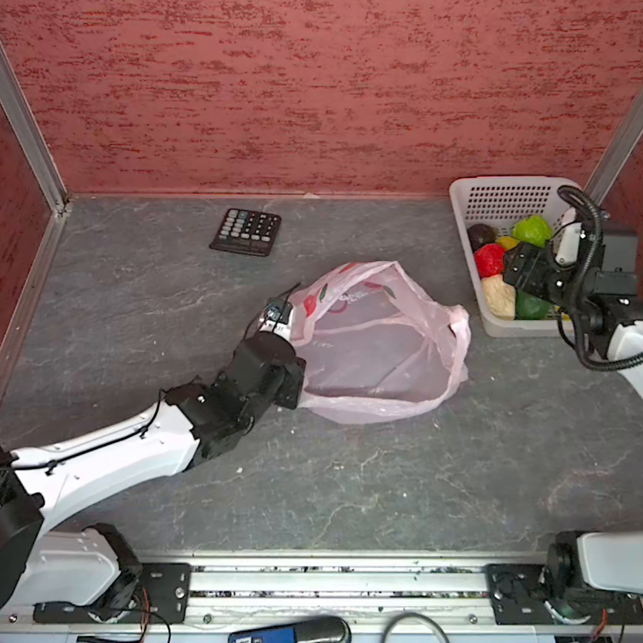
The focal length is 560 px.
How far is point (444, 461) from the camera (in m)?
0.877
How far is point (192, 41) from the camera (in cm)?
98.1
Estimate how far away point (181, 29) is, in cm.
96.5
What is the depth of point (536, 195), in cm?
115.7
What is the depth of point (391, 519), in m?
0.820
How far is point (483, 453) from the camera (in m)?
0.884
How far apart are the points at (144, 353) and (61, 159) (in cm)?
48.8
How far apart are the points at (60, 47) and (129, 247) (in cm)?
39.7
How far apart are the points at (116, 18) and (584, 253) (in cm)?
81.8
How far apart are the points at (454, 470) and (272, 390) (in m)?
0.383
